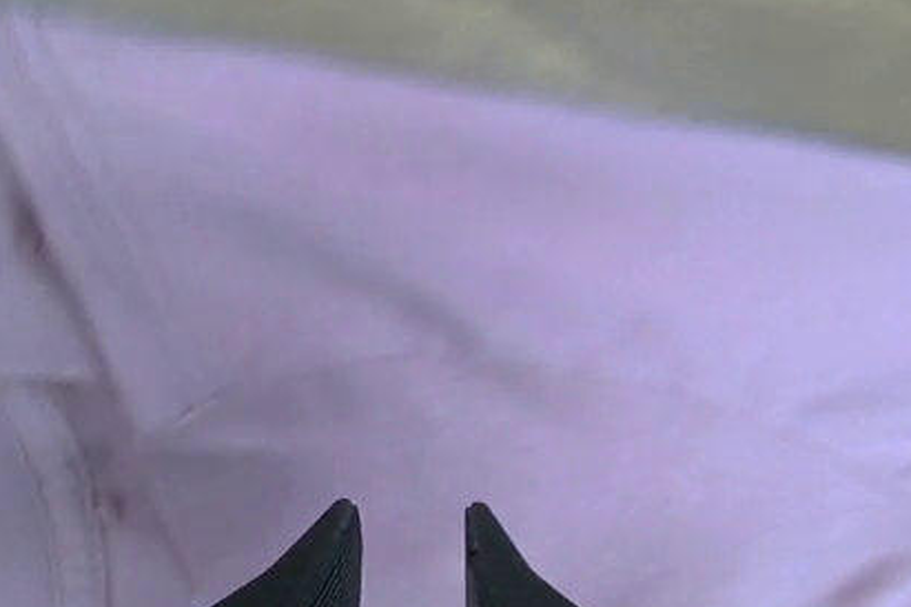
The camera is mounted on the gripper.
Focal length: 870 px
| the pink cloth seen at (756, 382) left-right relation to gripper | right |
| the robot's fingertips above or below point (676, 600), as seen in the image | above |
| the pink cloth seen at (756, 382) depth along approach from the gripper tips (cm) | 6.4 |
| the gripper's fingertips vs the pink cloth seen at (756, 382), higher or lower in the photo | lower |
